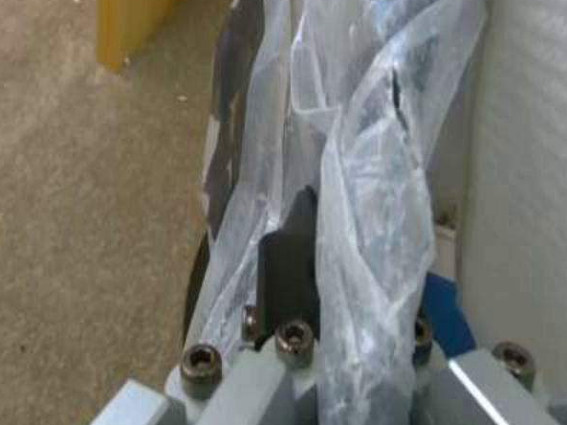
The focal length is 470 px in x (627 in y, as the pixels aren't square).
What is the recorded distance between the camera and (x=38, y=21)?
1.605 ft

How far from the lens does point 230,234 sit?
0.539 ft

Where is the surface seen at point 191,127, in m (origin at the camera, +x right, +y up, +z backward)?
(-0.094, 0.065, -0.483)

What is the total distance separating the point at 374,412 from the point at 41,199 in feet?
1.305

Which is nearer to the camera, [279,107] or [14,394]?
[279,107]

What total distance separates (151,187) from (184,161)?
0.040 metres

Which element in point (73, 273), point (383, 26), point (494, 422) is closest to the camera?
point (494, 422)

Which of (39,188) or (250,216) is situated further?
(39,188)

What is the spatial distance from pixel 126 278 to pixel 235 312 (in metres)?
0.274

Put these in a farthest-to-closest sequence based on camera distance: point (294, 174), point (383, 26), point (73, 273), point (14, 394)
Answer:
point (73, 273) → point (14, 394) → point (294, 174) → point (383, 26)

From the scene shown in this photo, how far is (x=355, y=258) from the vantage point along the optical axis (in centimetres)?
9.8

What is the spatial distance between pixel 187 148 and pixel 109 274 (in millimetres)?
128

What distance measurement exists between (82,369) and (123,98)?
21.9 cm

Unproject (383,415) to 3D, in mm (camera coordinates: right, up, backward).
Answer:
(19, -30, -90)

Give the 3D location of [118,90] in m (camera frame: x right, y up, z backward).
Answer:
(-0.170, 0.094, -0.481)

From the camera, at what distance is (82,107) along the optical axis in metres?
0.463

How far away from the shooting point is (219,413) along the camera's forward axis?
0.078 metres

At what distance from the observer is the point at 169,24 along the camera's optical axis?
1.782 ft

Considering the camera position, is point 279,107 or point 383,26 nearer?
point 383,26

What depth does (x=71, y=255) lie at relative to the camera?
392 millimetres

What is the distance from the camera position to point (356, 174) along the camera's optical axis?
0.103 metres

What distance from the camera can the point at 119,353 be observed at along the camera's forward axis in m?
0.364

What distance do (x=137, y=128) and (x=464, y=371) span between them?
43.0 centimetres
